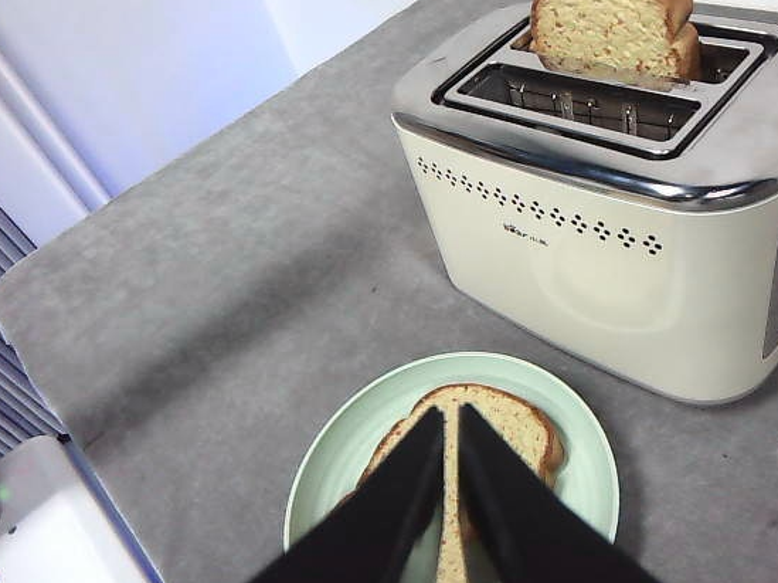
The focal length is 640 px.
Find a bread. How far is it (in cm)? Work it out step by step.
Position in the image: (608, 17)
Endpoints: (530, 19), (686, 19)
Size in the image = 686 − 530 = 156 px
Real size ≈ 9.7 cm
Distance from the camera = focal length × real size ÷ size in the image = 640 × 9.7 ÷ 156 = 39.8 cm
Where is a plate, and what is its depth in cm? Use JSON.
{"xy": [337, 457], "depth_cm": 43.8}
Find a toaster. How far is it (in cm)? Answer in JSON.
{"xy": [642, 223], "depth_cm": 30.4}
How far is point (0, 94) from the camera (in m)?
1.184
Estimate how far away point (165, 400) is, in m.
0.521
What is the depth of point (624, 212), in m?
0.307
